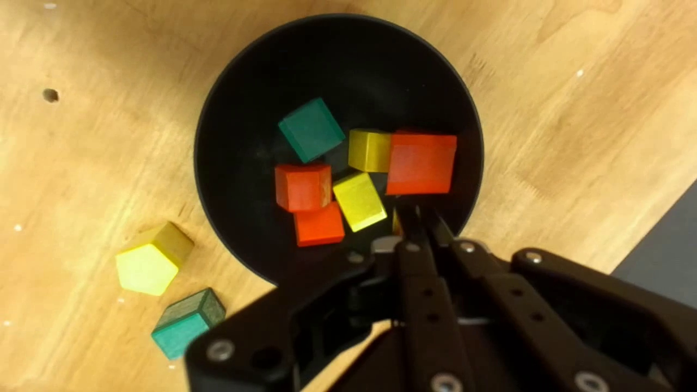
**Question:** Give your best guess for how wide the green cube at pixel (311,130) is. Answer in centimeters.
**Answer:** ~3.4 cm

